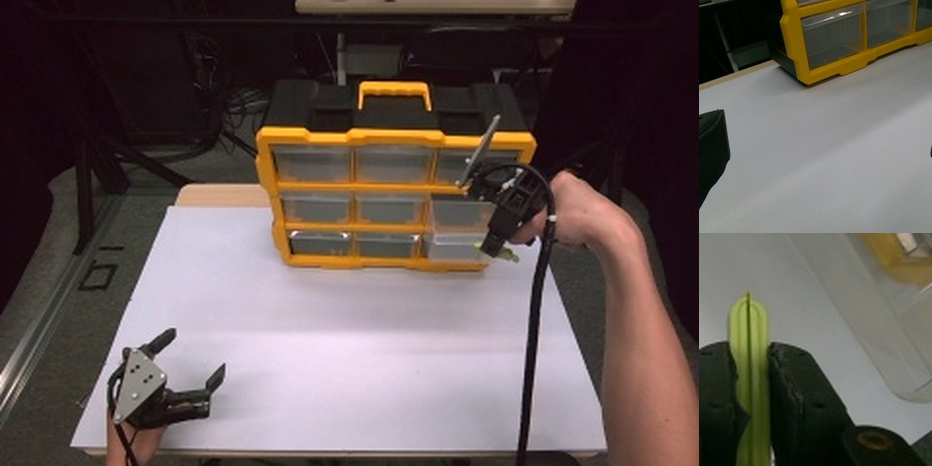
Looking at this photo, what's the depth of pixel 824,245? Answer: ~324 mm.
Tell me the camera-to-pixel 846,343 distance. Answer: ~344 mm.
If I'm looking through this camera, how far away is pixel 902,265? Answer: ~307 mm.
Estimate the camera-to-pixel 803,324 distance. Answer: ~332 mm.
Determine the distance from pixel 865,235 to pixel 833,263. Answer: ~30 mm.
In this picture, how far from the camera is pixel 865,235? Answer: ~319 mm.
